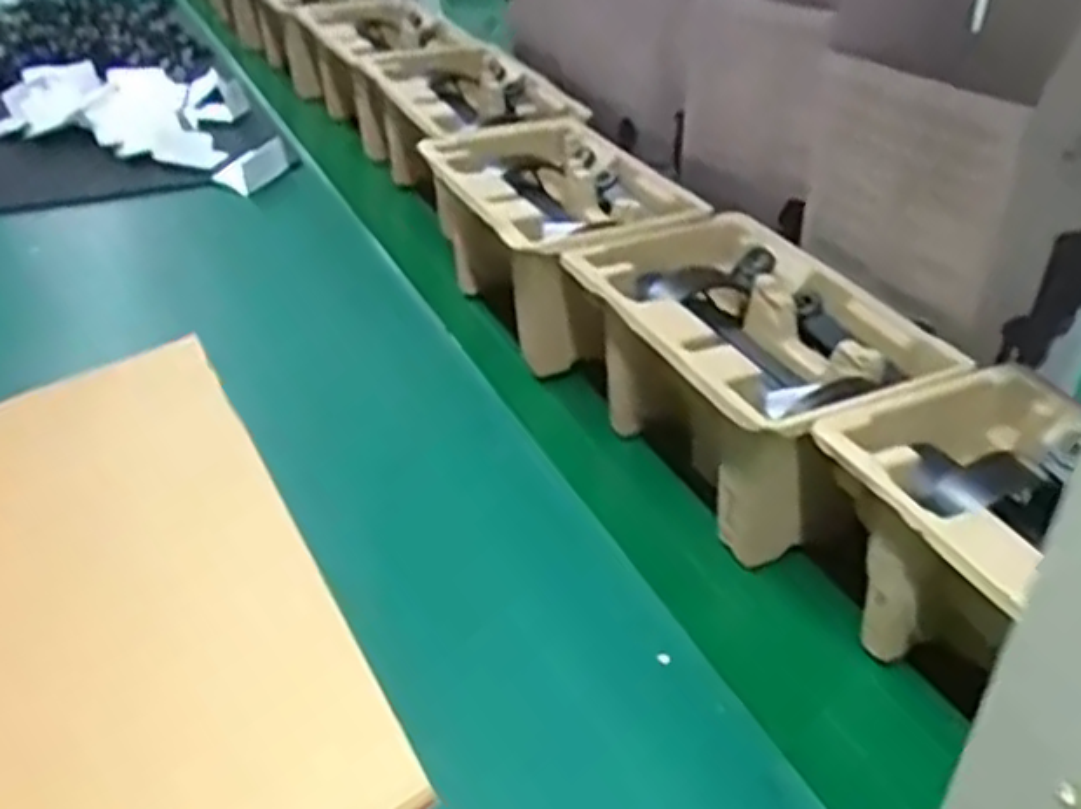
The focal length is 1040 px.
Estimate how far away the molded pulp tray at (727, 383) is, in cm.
64.9
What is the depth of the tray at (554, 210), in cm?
80.4
